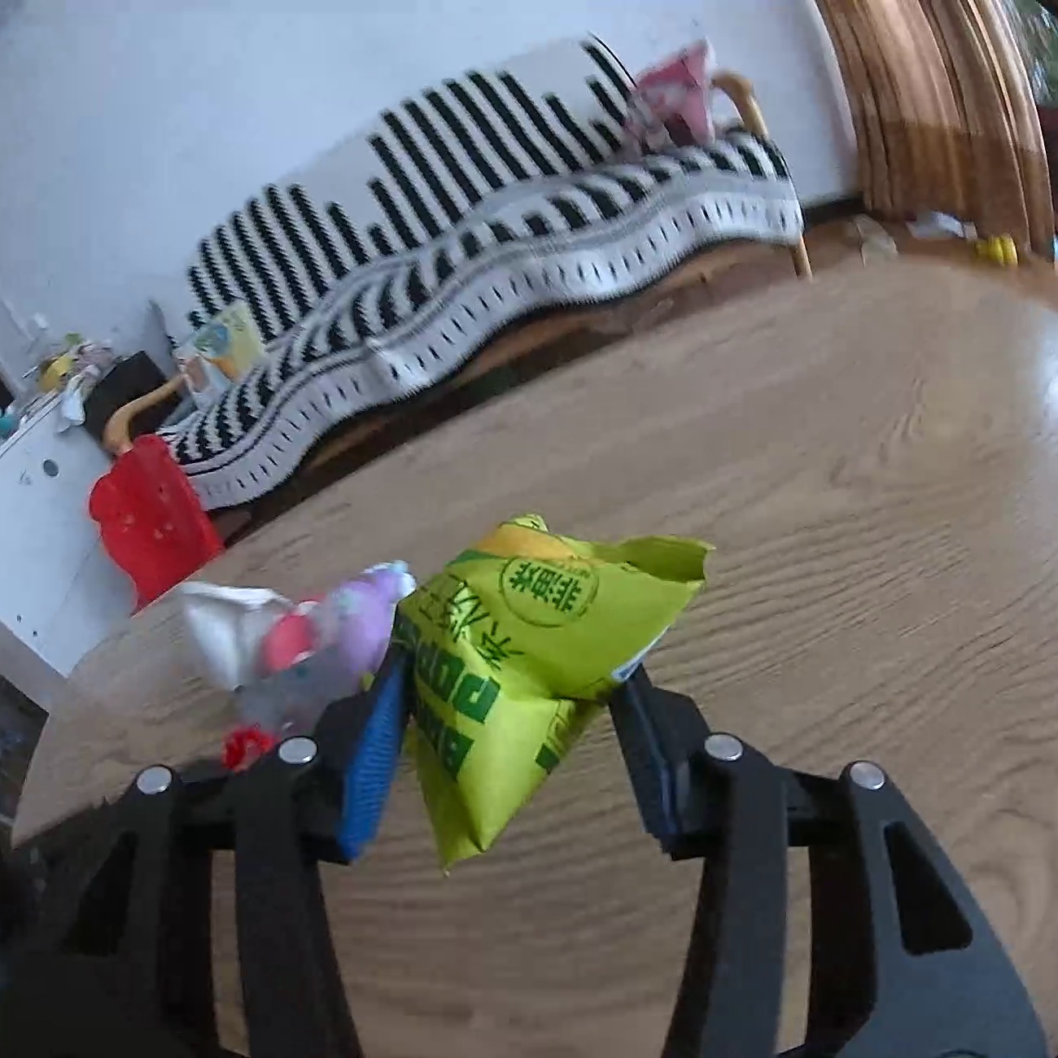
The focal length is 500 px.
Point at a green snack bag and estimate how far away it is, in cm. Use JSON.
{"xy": [528, 630], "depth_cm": 9.7}
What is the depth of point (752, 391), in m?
0.24
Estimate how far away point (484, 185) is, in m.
1.08
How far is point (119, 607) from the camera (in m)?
1.18
